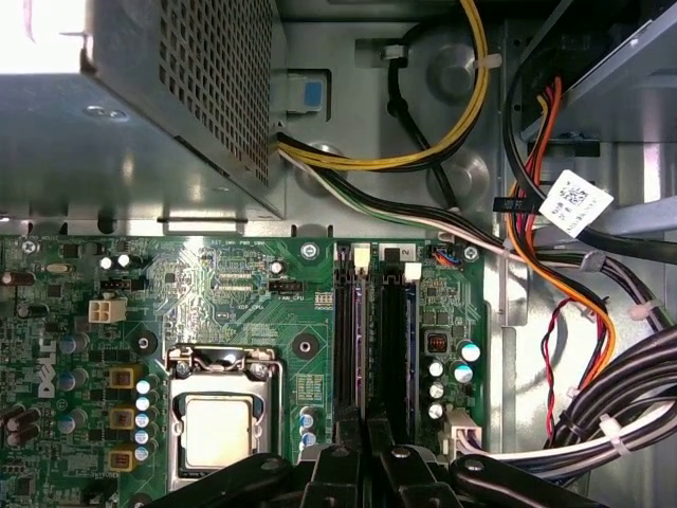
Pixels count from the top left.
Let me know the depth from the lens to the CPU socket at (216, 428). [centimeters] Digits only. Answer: 18.4
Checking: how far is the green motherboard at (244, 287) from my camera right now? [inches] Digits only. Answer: 7.6
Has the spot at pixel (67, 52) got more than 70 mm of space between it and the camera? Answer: no
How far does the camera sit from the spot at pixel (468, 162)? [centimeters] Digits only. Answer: 19.9
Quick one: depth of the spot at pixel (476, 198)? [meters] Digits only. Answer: 0.197
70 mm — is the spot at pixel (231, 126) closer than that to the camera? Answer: no
